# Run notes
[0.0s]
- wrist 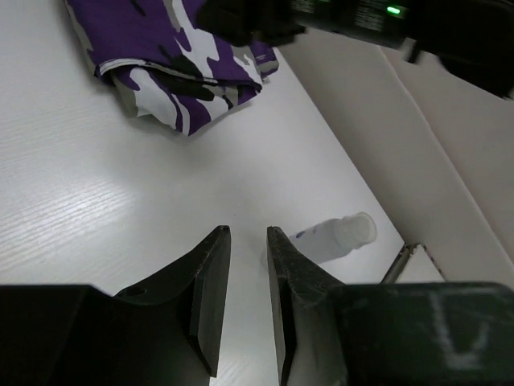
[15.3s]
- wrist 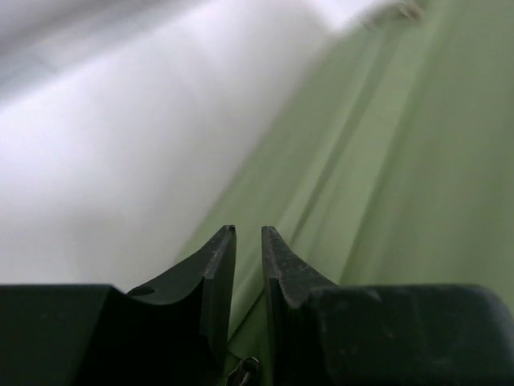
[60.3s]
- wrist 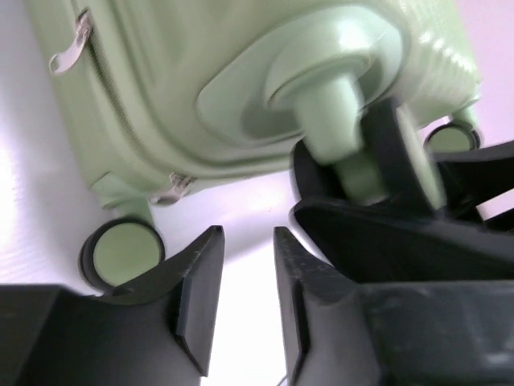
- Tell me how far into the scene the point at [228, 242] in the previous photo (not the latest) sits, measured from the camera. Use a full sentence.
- The camera is separated from the point at [228, 242] in the previous photo (not the latest) by 12.1 centimetres.
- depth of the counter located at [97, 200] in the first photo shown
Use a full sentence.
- From the look of it, the counter located at [97, 200] in the first photo shown is 33.0 centimetres from the camera.
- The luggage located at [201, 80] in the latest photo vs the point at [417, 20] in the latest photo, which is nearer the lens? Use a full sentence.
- Depth-wise, of the luggage located at [201, 80] in the latest photo and the point at [417, 20] in the latest photo, the nearer is the luggage located at [201, 80] in the latest photo.
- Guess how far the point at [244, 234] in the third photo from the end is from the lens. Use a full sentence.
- From the lens, the point at [244, 234] in the third photo from the end is about 42.1 centimetres away.
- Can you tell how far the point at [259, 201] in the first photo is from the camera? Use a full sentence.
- From the look of it, the point at [259, 201] in the first photo is 45.9 centimetres from the camera.
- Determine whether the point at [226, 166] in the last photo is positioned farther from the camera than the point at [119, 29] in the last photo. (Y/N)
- Y.
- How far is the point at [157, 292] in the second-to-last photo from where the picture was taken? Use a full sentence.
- Seen from the camera, the point at [157, 292] in the second-to-last photo lies at a depth of 7.1 centimetres.
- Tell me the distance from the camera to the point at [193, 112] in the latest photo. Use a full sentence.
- Measured from the camera, the point at [193, 112] in the latest photo is 14.7 centimetres away.
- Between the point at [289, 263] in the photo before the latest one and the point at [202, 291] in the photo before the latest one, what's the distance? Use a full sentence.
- The estimated distance from the point at [202, 291] in the photo before the latest one to the point at [289, 263] in the photo before the latest one is 3.0 centimetres.
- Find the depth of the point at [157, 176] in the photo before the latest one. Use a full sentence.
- The camera depth at the point at [157, 176] in the photo before the latest one is 23.9 centimetres.
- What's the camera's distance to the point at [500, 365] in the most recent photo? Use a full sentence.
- The point at [500, 365] in the most recent photo appears at a camera distance of 2.8 centimetres.
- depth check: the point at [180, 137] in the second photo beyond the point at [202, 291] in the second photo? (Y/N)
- Y.
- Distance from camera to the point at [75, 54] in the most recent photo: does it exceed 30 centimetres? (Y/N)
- N.
